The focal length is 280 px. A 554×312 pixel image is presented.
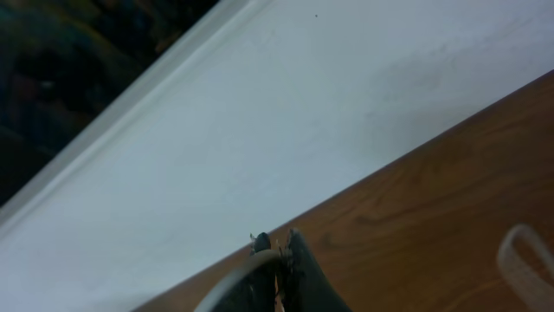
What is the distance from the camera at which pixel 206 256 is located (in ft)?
2.018

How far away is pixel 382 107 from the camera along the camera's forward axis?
0.430 meters

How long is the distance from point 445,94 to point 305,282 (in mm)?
469

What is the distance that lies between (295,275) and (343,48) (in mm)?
344

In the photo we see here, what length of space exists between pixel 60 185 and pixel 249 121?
1.017 ft

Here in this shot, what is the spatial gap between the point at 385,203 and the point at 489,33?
0.939 ft

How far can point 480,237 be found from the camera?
372 millimetres

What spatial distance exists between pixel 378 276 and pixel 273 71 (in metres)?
0.337

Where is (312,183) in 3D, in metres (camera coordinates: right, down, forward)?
(0.071, 0.052, 0.517)

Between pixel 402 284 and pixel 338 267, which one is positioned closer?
pixel 402 284

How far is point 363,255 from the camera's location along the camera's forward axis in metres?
0.452

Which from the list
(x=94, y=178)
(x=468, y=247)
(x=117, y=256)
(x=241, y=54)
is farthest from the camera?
(x=117, y=256)

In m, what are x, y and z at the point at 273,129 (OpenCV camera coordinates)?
(-0.002, -0.038, 0.422)

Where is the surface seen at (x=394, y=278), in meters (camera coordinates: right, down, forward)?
(0.175, 0.181, 0.407)

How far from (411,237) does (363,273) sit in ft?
0.303

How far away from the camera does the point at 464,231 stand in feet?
1.271

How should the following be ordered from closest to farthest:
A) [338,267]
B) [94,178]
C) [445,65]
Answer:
[445,65]
[94,178]
[338,267]

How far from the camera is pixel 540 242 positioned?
33.6 cm

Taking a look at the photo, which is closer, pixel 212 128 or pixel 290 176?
pixel 212 128

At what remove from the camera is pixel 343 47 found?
355mm

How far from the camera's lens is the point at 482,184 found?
40.6 cm

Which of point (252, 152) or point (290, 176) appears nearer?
point (252, 152)

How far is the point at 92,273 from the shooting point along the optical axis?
58.5 cm
